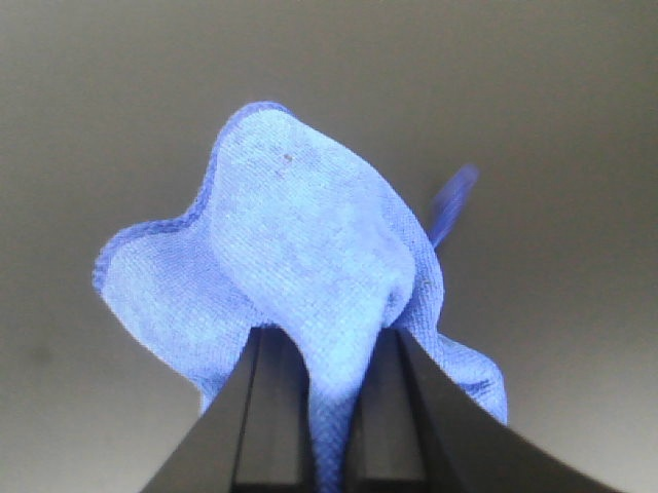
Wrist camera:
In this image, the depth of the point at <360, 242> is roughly 4.8in.
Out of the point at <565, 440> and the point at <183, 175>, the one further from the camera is the point at <183, 175>.
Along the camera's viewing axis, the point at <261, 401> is 3.3in out.
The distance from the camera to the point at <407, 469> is 2.9in.
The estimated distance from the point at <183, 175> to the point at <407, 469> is 9.3in.
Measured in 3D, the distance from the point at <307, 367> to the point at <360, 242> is 1.5in.
